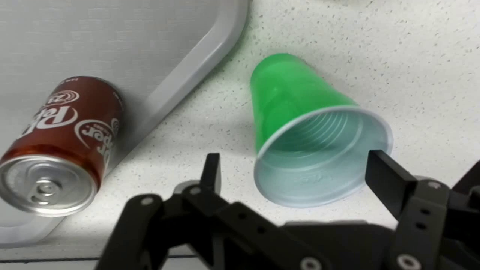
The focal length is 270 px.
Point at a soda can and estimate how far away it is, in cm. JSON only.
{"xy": [54, 162], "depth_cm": 16.0}
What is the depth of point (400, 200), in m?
0.13
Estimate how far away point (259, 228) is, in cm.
8.4
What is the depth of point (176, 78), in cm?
24.3
